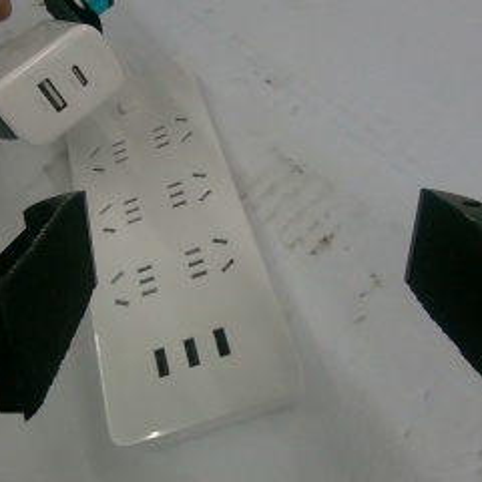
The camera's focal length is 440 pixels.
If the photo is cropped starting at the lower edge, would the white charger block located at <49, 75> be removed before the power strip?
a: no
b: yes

a: no

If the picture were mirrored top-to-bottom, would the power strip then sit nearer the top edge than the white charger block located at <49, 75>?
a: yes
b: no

a: yes

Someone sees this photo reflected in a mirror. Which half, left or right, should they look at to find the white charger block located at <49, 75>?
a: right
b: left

a: right

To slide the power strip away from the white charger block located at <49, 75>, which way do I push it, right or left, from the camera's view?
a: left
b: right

b: right

